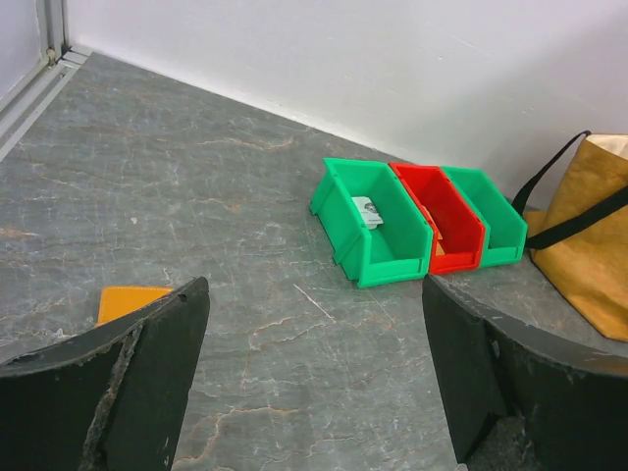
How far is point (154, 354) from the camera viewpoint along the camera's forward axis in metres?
0.099

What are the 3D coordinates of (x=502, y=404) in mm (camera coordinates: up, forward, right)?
(-37, 85, 41)

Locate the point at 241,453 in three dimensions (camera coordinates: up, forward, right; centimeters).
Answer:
(-19.1, 33.6, -6.9)

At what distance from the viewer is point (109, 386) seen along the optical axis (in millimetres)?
78

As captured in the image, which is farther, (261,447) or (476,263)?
(476,263)

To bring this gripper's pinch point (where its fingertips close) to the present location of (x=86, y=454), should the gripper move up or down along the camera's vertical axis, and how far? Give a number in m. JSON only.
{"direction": "down", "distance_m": 0.022}

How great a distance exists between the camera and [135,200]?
0.460 m

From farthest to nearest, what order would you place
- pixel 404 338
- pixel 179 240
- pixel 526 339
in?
pixel 404 338, pixel 179 240, pixel 526 339

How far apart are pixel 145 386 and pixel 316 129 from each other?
2.239 ft

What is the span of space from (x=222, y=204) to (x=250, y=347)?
0.663ft

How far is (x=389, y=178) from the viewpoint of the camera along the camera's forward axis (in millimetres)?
585

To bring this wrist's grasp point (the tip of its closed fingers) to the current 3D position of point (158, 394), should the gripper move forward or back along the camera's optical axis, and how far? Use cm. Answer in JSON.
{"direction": "back", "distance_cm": 4.8}

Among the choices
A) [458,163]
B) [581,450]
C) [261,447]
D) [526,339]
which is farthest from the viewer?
[458,163]

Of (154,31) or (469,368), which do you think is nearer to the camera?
(469,368)

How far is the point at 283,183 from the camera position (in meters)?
0.591

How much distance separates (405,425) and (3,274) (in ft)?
1.397

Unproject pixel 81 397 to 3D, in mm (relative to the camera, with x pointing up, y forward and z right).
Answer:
(-29, 69, -43)

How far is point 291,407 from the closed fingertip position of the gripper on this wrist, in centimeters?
27.6

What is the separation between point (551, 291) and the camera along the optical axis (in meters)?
0.706

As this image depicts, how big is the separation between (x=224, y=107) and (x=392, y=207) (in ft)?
1.093

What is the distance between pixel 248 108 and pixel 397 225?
34.0 centimetres

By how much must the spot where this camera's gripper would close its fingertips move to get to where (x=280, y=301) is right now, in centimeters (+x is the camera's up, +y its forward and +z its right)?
(-5.7, 30.3, -4.5)

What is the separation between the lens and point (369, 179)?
595 mm

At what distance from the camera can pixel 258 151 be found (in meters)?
0.615

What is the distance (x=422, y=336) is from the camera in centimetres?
50.7

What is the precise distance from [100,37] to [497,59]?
68.5 centimetres

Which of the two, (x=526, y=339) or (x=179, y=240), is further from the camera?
(x=179, y=240)
